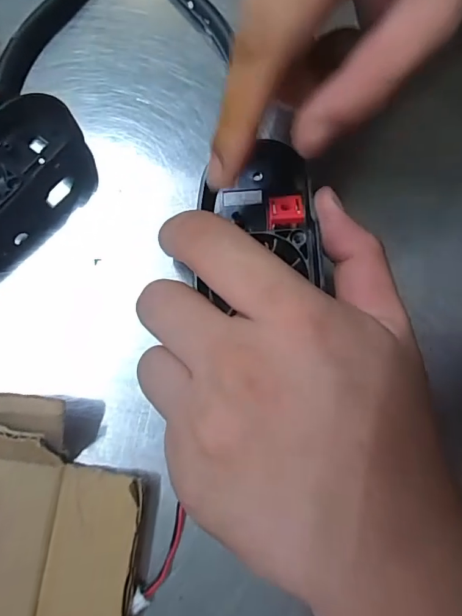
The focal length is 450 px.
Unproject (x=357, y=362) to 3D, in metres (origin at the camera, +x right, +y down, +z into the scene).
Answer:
(0.038, 0.016, 0.139)

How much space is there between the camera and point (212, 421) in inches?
5.28

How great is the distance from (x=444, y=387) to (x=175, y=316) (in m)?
0.194

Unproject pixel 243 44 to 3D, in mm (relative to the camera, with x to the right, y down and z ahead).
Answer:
(4, -83, 132)

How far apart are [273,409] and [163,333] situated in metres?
0.046

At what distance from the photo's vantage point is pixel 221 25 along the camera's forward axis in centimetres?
21.6

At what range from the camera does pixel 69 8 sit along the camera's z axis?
225 mm

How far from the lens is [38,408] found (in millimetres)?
169

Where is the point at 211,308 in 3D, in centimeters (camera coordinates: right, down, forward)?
(-0.7, -0.1, 15.1)

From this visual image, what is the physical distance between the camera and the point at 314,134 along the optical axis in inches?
5.83

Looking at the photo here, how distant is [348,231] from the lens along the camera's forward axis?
0.166m

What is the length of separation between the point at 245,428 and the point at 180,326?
40 mm

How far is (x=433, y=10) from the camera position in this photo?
0.447ft

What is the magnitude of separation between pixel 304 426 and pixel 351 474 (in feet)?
0.061

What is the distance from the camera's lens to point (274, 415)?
0.434ft

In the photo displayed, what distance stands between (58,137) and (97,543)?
0.671ft

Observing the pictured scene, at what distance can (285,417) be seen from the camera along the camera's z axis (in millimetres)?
132
